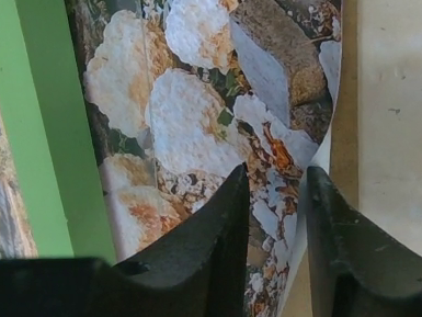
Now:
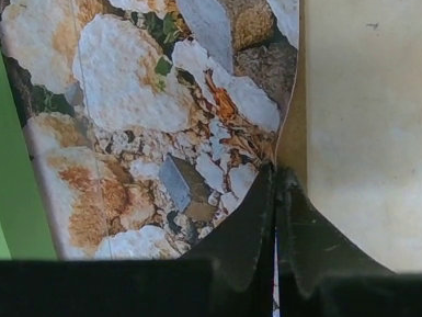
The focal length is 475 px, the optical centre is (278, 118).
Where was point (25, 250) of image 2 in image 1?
hidden
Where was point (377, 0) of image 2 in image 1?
[400, 88]
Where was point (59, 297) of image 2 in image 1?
on the gripper
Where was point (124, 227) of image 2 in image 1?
hidden
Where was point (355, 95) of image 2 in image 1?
[377, 173]
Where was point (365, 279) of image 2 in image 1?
on the gripper
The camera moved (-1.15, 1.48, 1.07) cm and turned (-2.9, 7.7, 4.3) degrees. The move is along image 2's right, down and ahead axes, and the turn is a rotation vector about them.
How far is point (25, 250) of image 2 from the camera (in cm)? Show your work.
In image 1: hidden, so can't triangulate
Depth ≈ 17.4 cm
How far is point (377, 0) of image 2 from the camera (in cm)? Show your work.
In image 1: (400, 88)
Lens distortion: small
Corrected for the turn = (400, 88) rotated by (2.9, -7.7, -4.3) degrees = (331, 58)
Disparity in y = 58 - 0 = 58 px
Pixels from centre = 58 - 118 = -60 px
Depth = (focal length * move down - pixels from centre * move ahead) / disparity = (475 * 1.48 - (-60) * 1.07) / 58 = (703 - (-64.2)) / 58 = 767.2 / 58 = 13.2 cm
